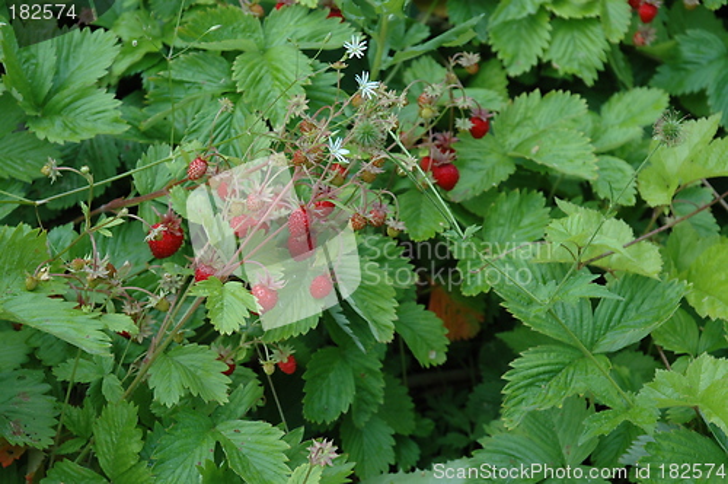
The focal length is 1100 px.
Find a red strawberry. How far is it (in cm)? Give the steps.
Location: (166, 236)
Endpoints: (156, 257), (175, 216)
Size in pixels = sqrt((175 - 156)^2 + (257 - 216)^2) = 45 px
Actual size ≈ 1.5 cm
Distance = focal length * actual size / size in pixels = 1100 * 1.5 / 45 = 36.7 cm
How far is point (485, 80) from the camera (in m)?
0.47
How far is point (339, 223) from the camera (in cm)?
35.1
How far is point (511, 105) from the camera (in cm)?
44.4
